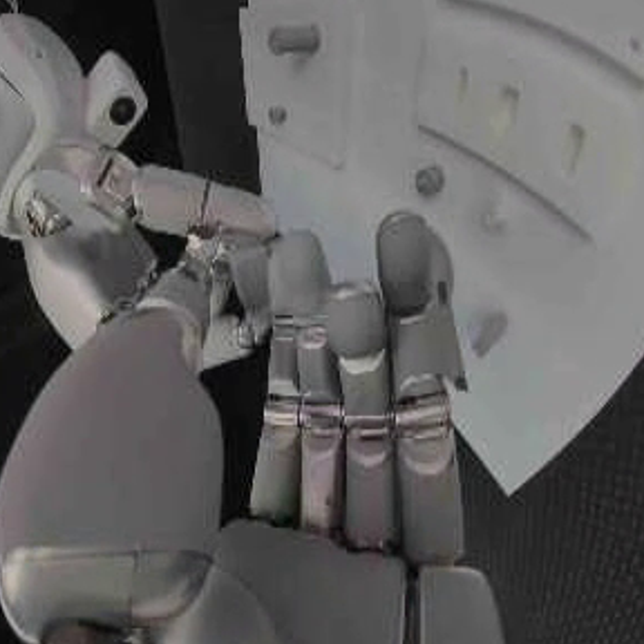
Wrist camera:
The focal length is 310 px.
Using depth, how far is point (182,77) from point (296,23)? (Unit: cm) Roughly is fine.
Approximately 38 centimeters.
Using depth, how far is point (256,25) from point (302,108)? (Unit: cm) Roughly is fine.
Approximately 9 centimeters.
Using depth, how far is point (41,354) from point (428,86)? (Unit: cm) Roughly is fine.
Approximately 115 centimeters.
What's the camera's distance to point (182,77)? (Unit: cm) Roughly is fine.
46 centimeters from the camera.
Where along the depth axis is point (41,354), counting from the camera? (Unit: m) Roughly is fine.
It's roughly 0.73 meters from the lens.
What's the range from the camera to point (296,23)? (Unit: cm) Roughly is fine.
Approximately 20 centimeters.
